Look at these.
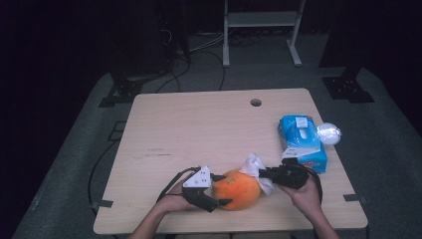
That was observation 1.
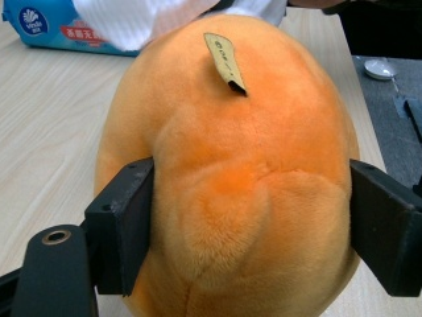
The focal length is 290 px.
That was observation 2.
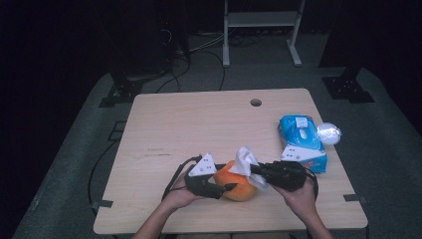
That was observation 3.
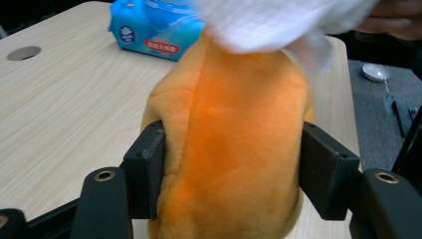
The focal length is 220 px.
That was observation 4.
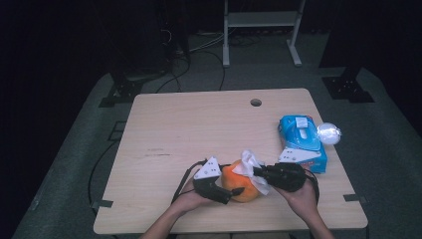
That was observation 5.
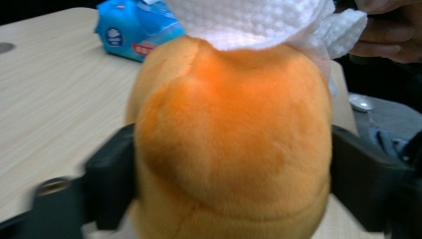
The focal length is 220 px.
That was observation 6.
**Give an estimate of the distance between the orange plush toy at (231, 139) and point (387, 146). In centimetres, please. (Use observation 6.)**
145.9 cm.

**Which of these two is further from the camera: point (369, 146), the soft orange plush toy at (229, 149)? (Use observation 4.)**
Point (369, 146).

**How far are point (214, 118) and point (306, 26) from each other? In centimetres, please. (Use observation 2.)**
35.1 cm.

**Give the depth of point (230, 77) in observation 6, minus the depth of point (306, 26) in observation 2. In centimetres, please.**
-30.1 cm.

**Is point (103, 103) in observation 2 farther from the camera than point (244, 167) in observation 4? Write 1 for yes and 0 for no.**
1

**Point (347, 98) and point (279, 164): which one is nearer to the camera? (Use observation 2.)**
Point (279, 164).

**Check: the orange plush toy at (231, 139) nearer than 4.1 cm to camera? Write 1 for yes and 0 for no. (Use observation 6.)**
0

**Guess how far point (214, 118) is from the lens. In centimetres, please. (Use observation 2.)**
7.6 cm.

